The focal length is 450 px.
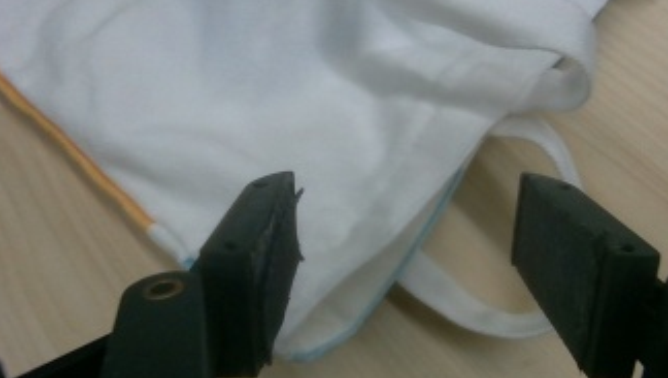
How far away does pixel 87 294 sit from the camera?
0.569ft

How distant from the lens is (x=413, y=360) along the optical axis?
0.156 meters

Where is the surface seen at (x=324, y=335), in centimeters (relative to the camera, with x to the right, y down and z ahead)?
(-0.3, 5.0, 15.5)

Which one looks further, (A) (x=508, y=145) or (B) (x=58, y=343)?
(A) (x=508, y=145)

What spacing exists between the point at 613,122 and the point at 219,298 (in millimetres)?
190

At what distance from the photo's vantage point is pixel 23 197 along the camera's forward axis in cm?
19.1

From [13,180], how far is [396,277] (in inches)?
6.41

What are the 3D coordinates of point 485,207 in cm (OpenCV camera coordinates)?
(6.1, 0.7, 17.7)

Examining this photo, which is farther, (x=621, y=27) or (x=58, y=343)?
(x=621, y=27)

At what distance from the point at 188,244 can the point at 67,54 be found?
11.3 cm

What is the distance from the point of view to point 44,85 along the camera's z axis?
206mm

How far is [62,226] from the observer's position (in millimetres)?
185

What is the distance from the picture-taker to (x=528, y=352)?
155 millimetres

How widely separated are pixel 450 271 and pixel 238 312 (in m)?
0.113

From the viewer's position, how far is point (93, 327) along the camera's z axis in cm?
16.8

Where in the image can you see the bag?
[238,81]

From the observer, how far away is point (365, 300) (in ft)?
0.525

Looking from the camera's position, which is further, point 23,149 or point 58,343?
point 23,149
